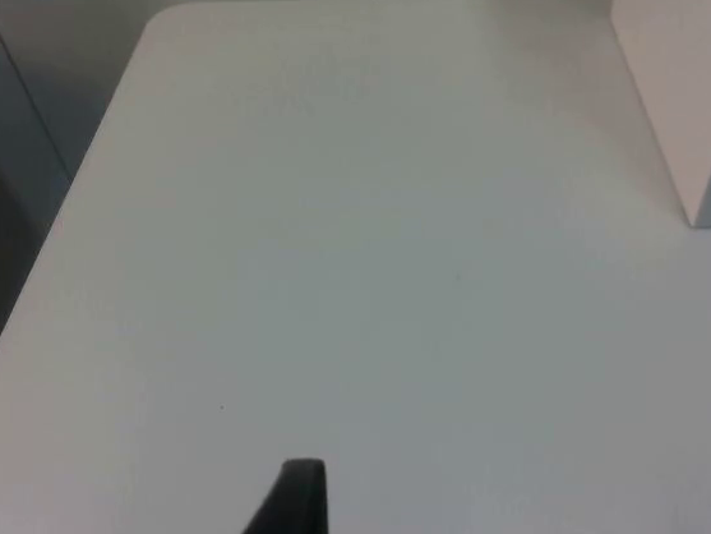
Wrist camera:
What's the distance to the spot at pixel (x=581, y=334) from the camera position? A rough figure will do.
Around 477 mm.

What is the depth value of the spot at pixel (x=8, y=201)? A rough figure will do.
Around 1000 mm.

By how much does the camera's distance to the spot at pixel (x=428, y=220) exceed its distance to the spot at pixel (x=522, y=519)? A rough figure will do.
Around 151 mm.

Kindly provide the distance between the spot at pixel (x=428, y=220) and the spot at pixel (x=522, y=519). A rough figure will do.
Around 224 mm.

